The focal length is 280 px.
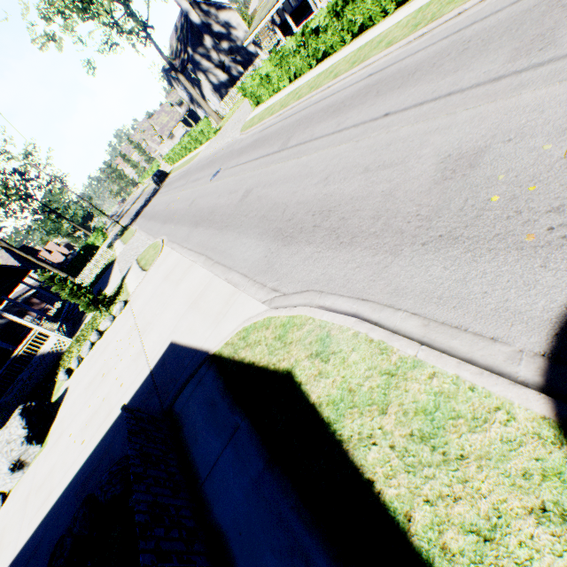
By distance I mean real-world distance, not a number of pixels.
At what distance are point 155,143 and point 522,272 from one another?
87837 mm

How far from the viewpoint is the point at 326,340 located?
163 inches

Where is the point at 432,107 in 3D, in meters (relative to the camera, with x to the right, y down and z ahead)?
(3.08, -3.63, 5.85)

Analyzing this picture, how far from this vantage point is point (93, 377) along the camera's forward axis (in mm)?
10961

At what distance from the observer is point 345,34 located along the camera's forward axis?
43.0 feet

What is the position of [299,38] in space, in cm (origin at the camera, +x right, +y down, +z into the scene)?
(79, -1254, 1452)

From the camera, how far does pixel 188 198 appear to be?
19562 millimetres

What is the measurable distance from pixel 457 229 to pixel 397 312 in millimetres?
1395

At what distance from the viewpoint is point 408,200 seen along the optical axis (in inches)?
188

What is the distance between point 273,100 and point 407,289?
18927 mm

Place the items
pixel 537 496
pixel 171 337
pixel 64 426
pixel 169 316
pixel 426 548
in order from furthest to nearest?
1. pixel 64 426
2. pixel 169 316
3. pixel 171 337
4. pixel 426 548
5. pixel 537 496

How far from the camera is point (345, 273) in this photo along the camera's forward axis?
482 cm

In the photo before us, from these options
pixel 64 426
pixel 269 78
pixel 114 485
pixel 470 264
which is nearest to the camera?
pixel 470 264

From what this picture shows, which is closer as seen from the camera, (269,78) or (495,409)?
(495,409)

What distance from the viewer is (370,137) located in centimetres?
689

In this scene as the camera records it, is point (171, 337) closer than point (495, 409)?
No

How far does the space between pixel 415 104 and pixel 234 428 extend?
755cm

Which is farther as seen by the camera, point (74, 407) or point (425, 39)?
point (74, 407)

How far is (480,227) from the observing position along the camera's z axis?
3629 mm

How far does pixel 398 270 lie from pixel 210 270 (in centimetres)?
631

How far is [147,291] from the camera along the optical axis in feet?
41.7

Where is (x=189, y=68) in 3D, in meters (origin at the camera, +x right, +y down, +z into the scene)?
(-13.05, -29.72, 39.22)

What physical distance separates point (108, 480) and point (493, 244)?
7.53 meters
